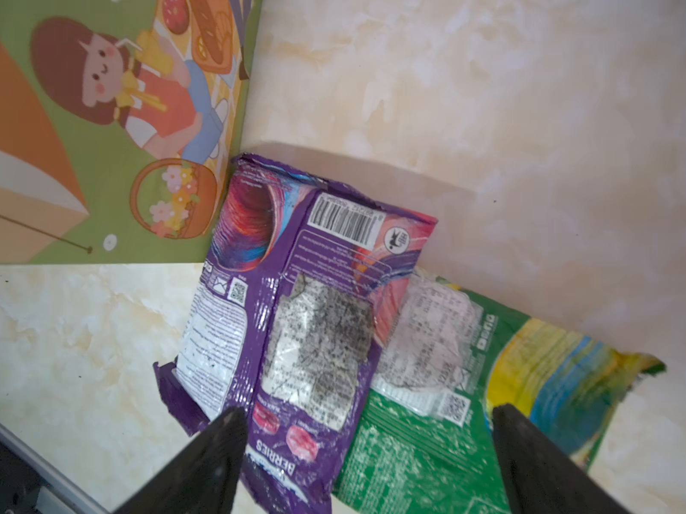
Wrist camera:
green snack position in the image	x=426, y=445
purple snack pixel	x=296, y=311
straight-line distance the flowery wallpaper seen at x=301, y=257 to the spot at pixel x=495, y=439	Not in this picture
